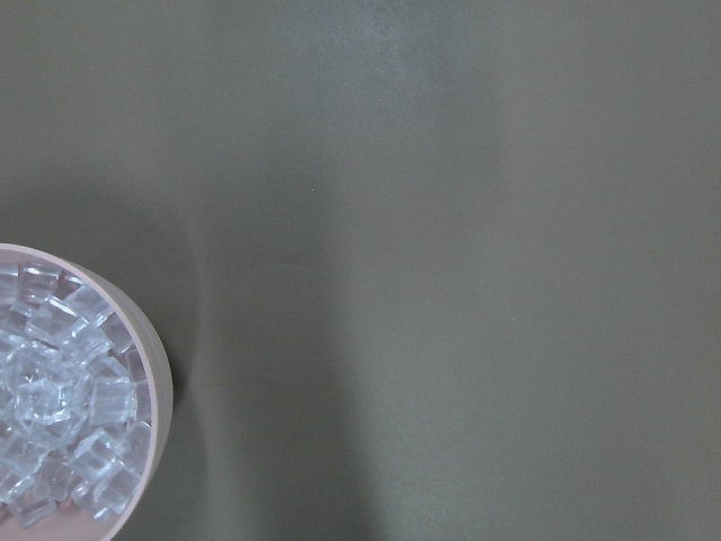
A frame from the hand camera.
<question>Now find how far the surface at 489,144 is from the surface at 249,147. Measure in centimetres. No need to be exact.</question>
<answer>18</answer>
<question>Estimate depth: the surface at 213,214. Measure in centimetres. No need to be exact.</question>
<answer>39</answer>
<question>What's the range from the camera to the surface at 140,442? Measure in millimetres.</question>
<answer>331</answer>
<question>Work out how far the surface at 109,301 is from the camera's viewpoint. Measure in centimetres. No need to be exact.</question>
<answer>30</answer>
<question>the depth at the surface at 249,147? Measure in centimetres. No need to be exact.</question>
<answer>39</answer>
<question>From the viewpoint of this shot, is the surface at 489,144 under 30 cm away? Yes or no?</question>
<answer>no</answer>
